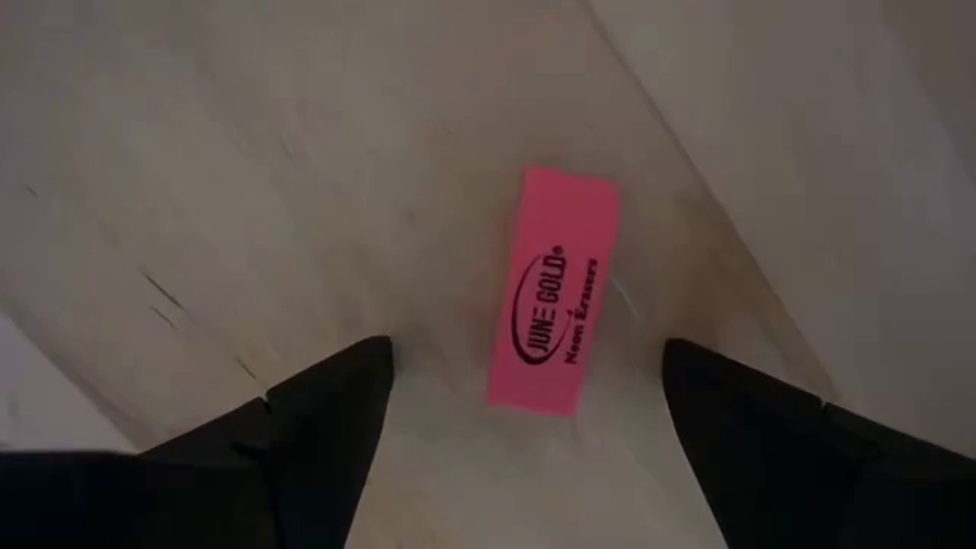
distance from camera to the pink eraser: 10.4 centimetres
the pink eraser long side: 5.2 centimetres
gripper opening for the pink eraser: 2.1 centimetres
